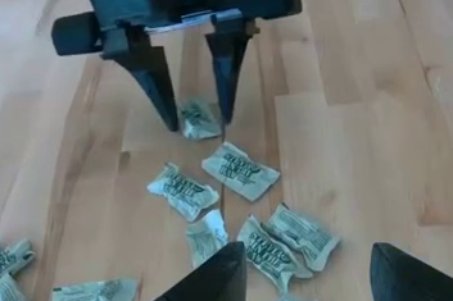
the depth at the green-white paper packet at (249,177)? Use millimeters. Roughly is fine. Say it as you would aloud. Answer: Three hundred ten millimetres.
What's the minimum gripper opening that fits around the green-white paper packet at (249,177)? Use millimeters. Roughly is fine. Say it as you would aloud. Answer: Twenty-eight millimetres.
